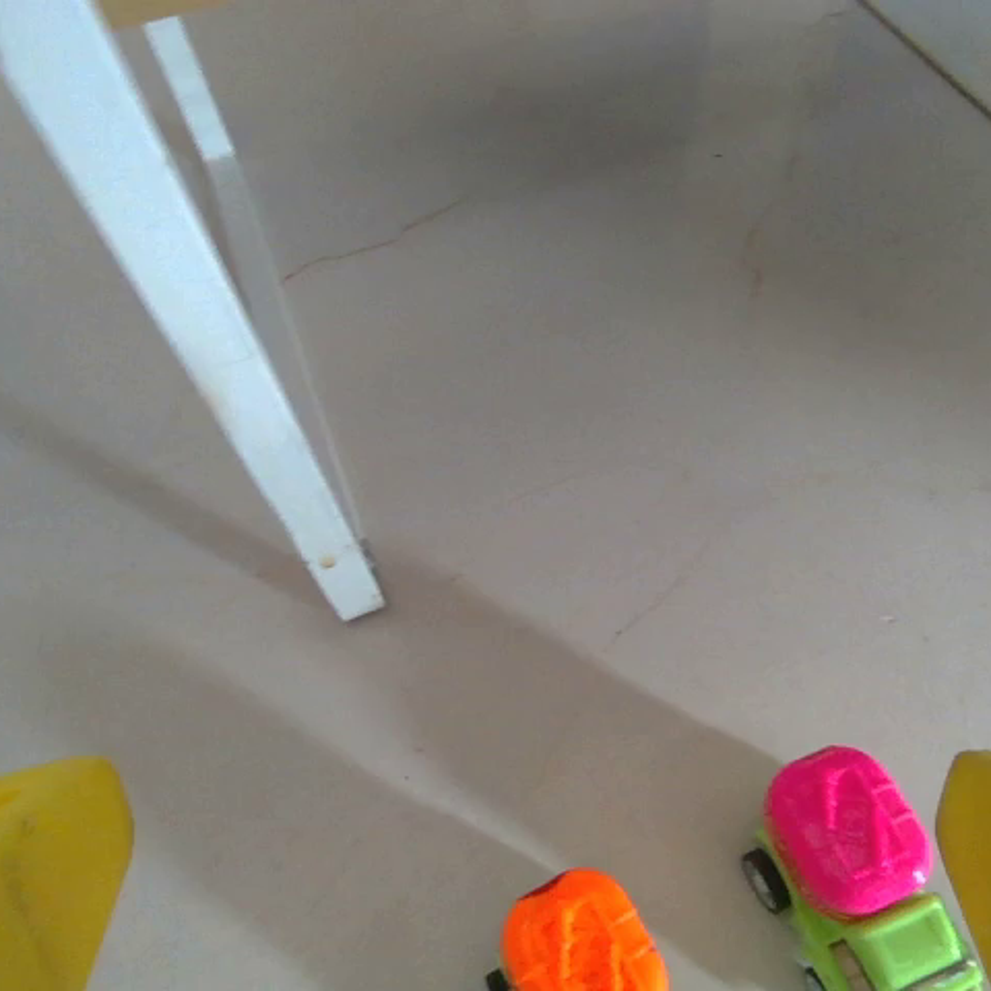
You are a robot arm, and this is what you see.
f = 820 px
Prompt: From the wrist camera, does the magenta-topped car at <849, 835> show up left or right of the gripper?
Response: right

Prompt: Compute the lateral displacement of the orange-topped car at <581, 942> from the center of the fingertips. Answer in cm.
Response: right 0.9

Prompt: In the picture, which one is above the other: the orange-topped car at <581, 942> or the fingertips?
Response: the fingertips

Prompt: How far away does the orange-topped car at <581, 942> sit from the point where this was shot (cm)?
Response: 14.2

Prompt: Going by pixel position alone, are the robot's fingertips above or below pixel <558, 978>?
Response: above

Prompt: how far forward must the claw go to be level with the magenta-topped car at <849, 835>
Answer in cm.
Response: 3.9

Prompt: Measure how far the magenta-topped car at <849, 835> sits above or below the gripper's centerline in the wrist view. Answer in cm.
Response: down 5.1

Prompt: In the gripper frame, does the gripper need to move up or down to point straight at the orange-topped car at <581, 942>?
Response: down

